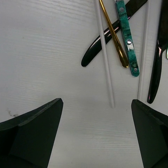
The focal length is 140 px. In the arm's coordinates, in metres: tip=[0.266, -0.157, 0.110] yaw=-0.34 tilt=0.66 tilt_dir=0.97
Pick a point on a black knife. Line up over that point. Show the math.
Black knife: at (156, 72)
Where the gripper would land: (88, 84)
Gap right in the image ≈ 0.118 m
Gap up in the image ≈ 0.018 m
Image right, in the arm's axes = (cos(yaw), sin(yaw)) = (cos(-0.34), sin(-0.34)) = (0.943, -0.333)
Image up, in the arm's axes = (-sin(yaw), cos(yaw)) = (0.333, 0.943)
Move = gap right × image right + gap up × image up = 0.118 × (0.943, -0.333) + 0.018 × (0.333, 0.943) = (0.117, -0.022) m
Goal = tip + move = (0.266, -0.157) + (0.117, -0.022) = (0.383, -0.179) m
Distance to move = √(0.117² + (-0.022)²) = 0.119 m
Lined up before moving (within 0.02 m)? 0.119 ≥ 0.02, so no
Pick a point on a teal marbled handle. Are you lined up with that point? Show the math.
Teal marbled handle: at (127, 38)
Where the gripper would land: (88, 84)
Gap right in the image ≈ 0.058 m
Gap up in the image ≈ 0.071 m
Image right, in the arm's axes = (cos(yaw), sin(yaw)) = (cos(-0.34), sin(-0.34)) = (0.943, -0.333)
Image up, in the arm's axes = (-sin(yaw), cos(yaw)) = (0.333, 0.943)
Move = gap right × image right + gap up × image up = 0.058 × (0.943, -0.333) + 0.071 × (0.333, 0.943) = (0.078, 0.048) m
Goal = tip + move = (0.266, -0.157) + (0.078, 0.048) = (0.344, -0.109) m
Distance to move = √(0.078² + 0.048²) = 0.092 m
Lined up (within 0.02 m)? 0.092 ≥ 0.02, so no
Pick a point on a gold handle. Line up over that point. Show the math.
Gold handle: at (119, 48)
Where the gripper would land: (88, 84)
Gap right in the image ≈ 0.047 m
Gap up in the image ≈ 0.057 m
Image right, in the arm's axes = (cos(yaw), sin(yaw)) = (cos(-0.34), sin(-0.34)) = (0.943, -0.333)
Image up, in the arm's axes = (-sin(yaw), cos(yaw)) = (0.333, 0.943)
Move = gap right × image right + gap up × image up = 0.047 × (0.943, -0.333) + 0.057 × (0.333, 0.943) = (0.063, 0.038) m
Goal = tip + move = (0.266, -0.157) + (0.063, 0.038) = (0.329, -0.119) m
Distance to move = √(0.063² + 0.038²) = 0.074 m
Lined up before moving (within 0.02 m)? 0.074 ≥ 0.02, so no
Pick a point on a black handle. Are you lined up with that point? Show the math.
Black handle: at (96, 49)
Where the gripper would land: (88, 84)
Gap right in the image ≈ 0.012 m
Gap up in the image ≈ 0.056 m
Image right, in the arm's axes = (cos(yaw), sin(yaw)) = (cos(-0.34), sin(-0.34)) = (0.943, -0.333)
Image up, in the arm's axes = (-sin(yaw), cos(yaw)) = (0.333, 0.943)
Move = gap right × image right + gap up × image up = 0.012 × (0.943, -0.333) + 0.056 × (0.333, 0.943) = (0.030, 0.049) m
Goal = tip + move = (0.266, -0.157) + (0.030, 0.049) = (0.296, -0.108) m
Distance to move = √(0.030² + 0.049²) = 0.057 m
Lined up (within 0.02 m)? 0.057 ≥ 0.02, so no
